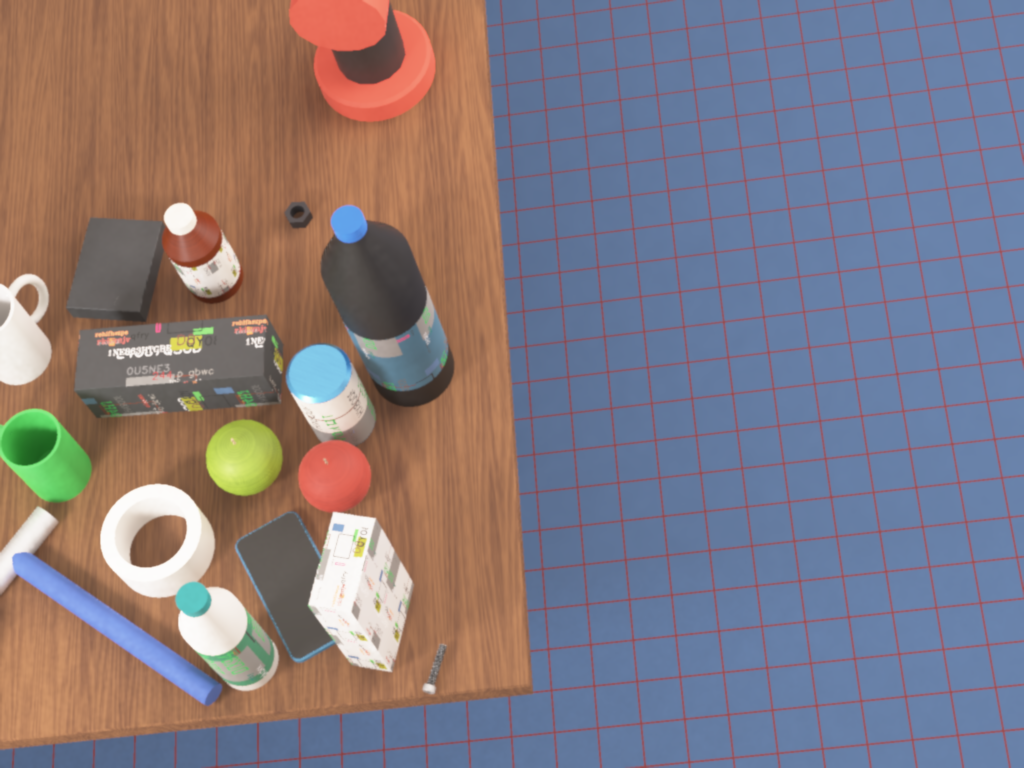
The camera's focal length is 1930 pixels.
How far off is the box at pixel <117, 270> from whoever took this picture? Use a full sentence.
Along the camera's viewing axis, the box at pixel <117, 270> is 2.10 m out.
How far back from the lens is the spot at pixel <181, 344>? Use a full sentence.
The spot at pixel <181, 344> lies at roughly 1.99 m from the camera.
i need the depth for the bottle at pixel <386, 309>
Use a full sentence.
The distance from the camera to the bottle at pixel <386, 309> comes out to 1.81 m.
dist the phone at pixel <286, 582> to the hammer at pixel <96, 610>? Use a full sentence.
The distance separating the phone at pixel <286, 582> and the hammer at pixel <96, 610> is roughly 0.19 m.
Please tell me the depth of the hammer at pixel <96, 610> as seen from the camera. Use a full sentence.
Along the camera's viewing axis, the hammer at pixel <96, 610> is 1.93 m out.
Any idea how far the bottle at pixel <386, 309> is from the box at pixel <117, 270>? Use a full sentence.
The distance of the bottle at pixel <386, 309> from the box at pixel <117, 270> is about 0.43 m.
